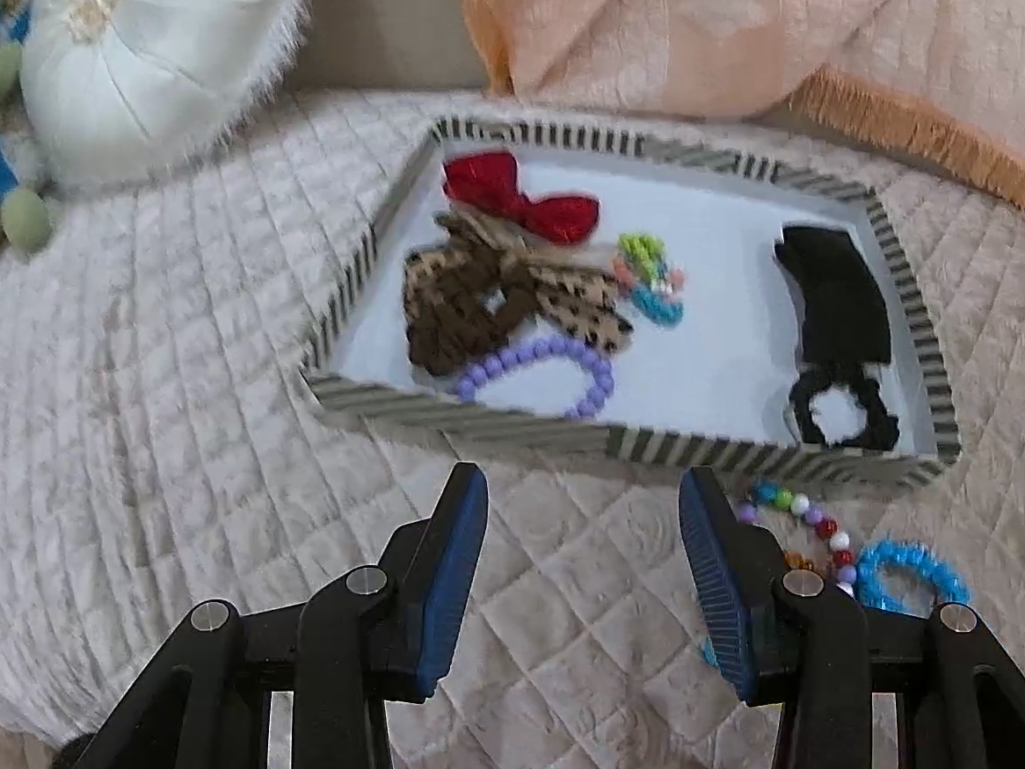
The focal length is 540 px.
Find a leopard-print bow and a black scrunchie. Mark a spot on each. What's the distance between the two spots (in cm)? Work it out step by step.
Leopard-print bow: at (487, 259), depth ≈ 29.1 cm
Black scrunchie: at (883, 430), depth ≈ 25.4 cm
Offset across the image ≈ 23.0 cm
Depth offset = 29.1 − 25.4 = 3.7 cm
Distance = √(offset across the image² + depth offset²) = √(23.0² + 3.7²) = 23.3 cm
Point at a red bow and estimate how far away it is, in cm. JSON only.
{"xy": [477, 180], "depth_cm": 31.1}
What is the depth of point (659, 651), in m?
0.197
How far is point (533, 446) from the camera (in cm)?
25.3
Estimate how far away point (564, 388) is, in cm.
27.1
